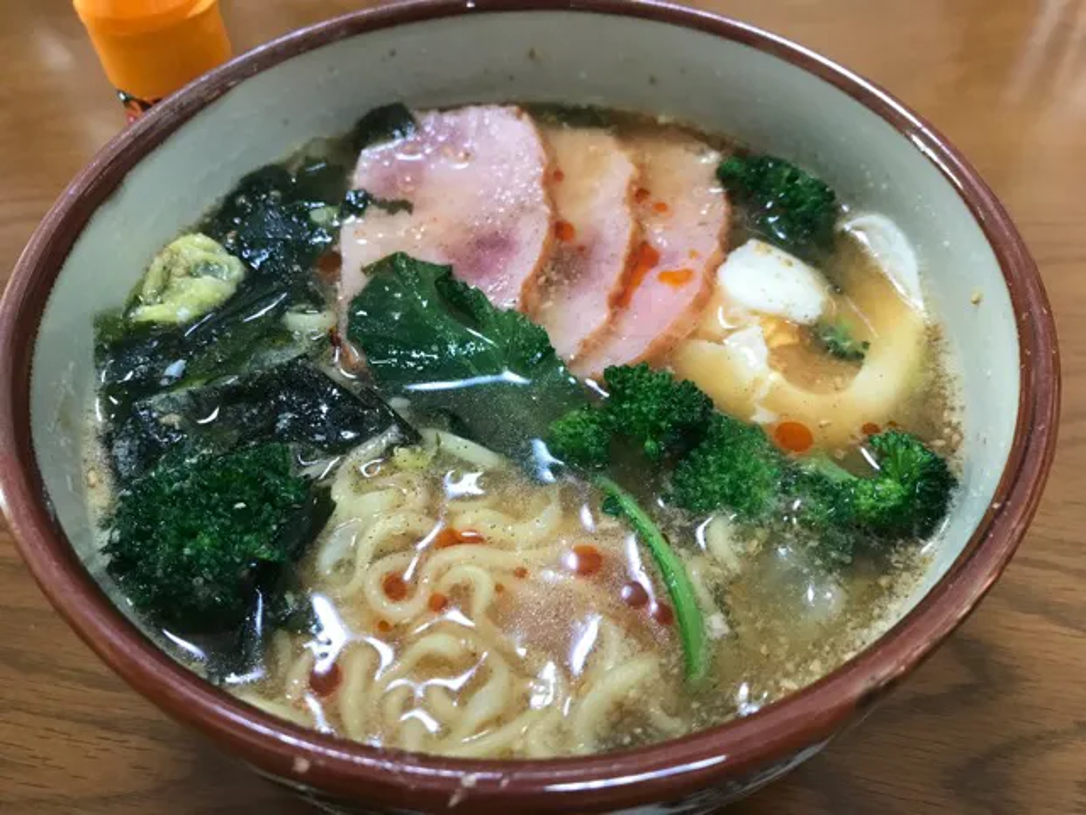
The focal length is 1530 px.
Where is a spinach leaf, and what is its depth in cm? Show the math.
Pixel: (462, 355)
Opposite edges: (365, 287), (552, 420)
Span in pixels = √((552 - 365)² + (420 - 287)²) = 229 px
True span ≈ 4.6 cm
Depth = focal length · true span / span in pixels = 1530 · 4.6 / 229 = 30.7 cm
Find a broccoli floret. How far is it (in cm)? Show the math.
Pixel: (211, 535)
Opposite edges: (121, 584), (309, 483)
Span in pixels = √((309 - 121)² + (584 - 483)²) = 213 px
True span ≈ 3.8 cm
Depth = focal length · true span / span in pixels = 1530 · 3.8 / 213 = 27.3 cm
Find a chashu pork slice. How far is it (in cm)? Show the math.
Pixel: (666, 250)
Opposite edges: (635, 362), (694, 138)
Span in pixels = √((694 - 635)² + (362 - 138)²) = 232 px
True span ≈ 5.0 cm
Depth = focal length · true span / span in pixels = 1530 · 5.0 / 232 = 33.0 cm
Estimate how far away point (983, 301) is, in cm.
29.3
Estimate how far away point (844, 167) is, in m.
0.331
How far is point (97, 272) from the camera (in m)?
0.304
